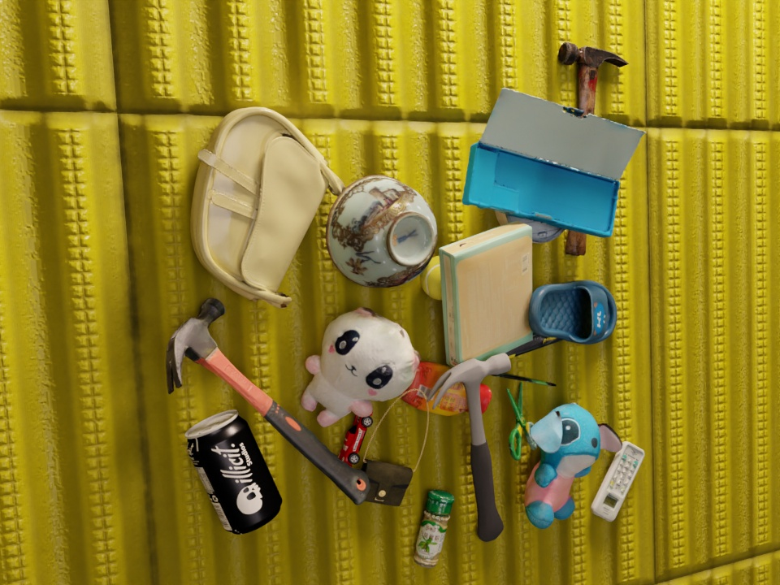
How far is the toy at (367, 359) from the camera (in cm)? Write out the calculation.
Endpoints: (360, 307), (360, 416)
True size ≈ 15.1 cm
Size in pixels = 416 - 307 = 109 px
Focal length ≈ 750 px
Depth = focal length × true size / size in pixels = 750 × 15.1 / 109 = 103.9 cm
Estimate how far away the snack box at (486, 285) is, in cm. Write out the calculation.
Endpoints: (486, 230), (486, 358)
True size ≈ 18.6 cm
Size in pixels = 358 - 230 = 128 px
Depth = focal length × true size / size in pixels = 750 × 18.6 / 128 = 109.0 cm
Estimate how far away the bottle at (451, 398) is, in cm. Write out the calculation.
Endpoints: (415, 374), (487, 409)
True size ≈ 11.8 cm
Size in pixels = √((487 - 415)² + (409 - 374)²) = 80 px
Depth = focal length × true size / size in pixels = 750 × 11.8 / 80 = 110.6 cm
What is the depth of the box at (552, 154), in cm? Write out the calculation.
Endpoints: (470, 147), (617, 192)
True size ≈ 22.5 cm
Size in pixels = √((617 - 470)² + (192 - 147)²) = 154 px
Depth = focal length × true size / size in pixels = 750 × 22.5 / 154 = 109.6 cm
